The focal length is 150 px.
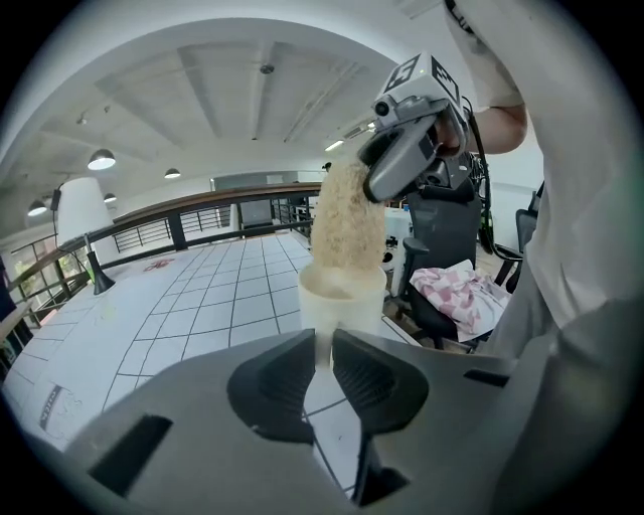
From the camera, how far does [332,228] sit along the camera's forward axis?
4.34 inches

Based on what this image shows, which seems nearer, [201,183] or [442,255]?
[442,255]

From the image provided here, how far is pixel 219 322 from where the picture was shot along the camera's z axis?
0.643 feet

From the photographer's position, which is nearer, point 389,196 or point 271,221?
point 389,196

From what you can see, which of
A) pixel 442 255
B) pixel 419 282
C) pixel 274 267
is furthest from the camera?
pixel 442 255

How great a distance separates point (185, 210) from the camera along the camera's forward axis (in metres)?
0.59

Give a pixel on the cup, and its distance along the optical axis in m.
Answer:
(342,302), 0.108 m

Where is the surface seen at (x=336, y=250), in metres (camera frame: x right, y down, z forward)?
(0.010, -0.003, 0.113)

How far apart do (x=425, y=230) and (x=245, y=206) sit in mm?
6129

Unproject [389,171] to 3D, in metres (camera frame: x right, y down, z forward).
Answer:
(0.052, -0.066, 0.105)

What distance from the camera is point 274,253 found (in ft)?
1.52

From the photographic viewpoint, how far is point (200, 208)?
63.1cm

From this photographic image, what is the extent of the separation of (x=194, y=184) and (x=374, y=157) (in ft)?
21.86

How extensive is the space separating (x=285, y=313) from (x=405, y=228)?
118.5 cm

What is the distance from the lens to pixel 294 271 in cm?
35.2

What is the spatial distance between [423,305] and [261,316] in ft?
2.44

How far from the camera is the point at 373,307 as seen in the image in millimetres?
116

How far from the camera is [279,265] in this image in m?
0.38
